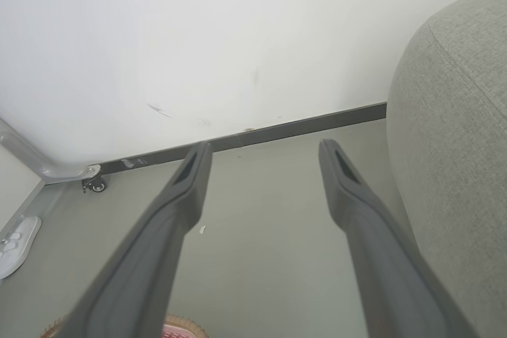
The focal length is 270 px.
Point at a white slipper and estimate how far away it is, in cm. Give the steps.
Pixel: (10, 253)
Opposite edges: (5, 238), (26, 256)
Size in pixels = sqrt((26 - 5)**2 + (256 - 238)**2) = 28 px
Real size ~ 6.9 cm
Depth = focal length * real size / size in pixels = 270 * 6.9 / 28 = 66.5 cm
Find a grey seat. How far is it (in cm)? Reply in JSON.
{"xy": [495, 100], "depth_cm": 17.2}
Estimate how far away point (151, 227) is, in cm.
7.2
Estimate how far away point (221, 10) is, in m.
0.47
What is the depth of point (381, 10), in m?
0.45
